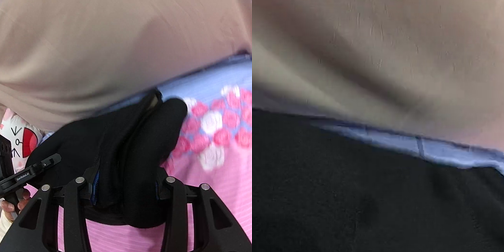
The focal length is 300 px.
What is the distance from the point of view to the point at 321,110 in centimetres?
25.6

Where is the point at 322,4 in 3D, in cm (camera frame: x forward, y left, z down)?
(16.3, 2.7, -7.1)

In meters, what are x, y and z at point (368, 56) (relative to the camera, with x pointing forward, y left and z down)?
(0.207, 0.005, -0.049)

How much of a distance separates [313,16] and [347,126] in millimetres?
135

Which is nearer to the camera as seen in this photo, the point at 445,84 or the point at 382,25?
the point at 382,25

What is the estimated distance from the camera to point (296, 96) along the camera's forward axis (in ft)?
0.767

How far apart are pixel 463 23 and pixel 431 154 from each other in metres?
0.179

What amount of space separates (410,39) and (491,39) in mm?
63

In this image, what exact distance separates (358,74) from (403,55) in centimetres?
3.7

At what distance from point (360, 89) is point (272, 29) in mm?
87

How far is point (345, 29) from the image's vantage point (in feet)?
0.598

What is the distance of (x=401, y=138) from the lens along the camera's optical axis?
1.059 ft

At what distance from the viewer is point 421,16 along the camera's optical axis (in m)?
0.182

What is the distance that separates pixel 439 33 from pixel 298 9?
3.64 inches

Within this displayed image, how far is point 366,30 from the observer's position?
0.611ft

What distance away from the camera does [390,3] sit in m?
0.171

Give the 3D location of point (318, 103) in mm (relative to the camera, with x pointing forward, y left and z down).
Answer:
(247, 48, -19)

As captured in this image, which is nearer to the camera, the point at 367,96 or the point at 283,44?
the point at 283,44

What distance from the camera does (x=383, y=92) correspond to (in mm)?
246

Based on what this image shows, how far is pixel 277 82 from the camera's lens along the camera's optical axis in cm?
21.5
